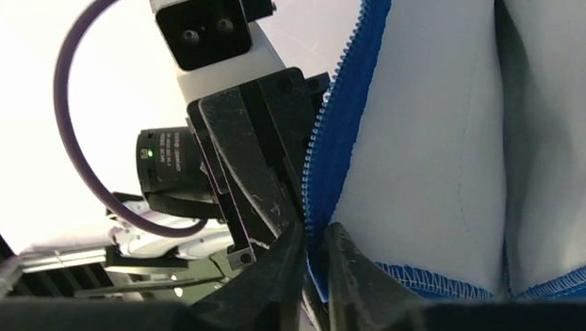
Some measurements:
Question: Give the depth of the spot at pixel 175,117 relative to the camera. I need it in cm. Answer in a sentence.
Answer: The spot at pixel 175,117 appears at a camera distance of 80.0 cm.

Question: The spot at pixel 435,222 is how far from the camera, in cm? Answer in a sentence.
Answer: The z-distance from the camera to the spot at pixel 435,222 is 15.8 cm.

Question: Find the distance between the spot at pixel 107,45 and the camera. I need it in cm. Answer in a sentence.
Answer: The spot at pixel 107,45 lies at roughly 73.1 cm from the camera.

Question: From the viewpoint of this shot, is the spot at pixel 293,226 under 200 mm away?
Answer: Yes

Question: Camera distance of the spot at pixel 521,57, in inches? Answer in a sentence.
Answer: The z-distance from the camera to the spot at pixel 521,57 is 7.0 in.

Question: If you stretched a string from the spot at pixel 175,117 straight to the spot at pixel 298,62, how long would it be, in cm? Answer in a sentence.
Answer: Between the spot at pixel 175,117 and the spot at pixel 298,62, the distance is 26.2 cm.

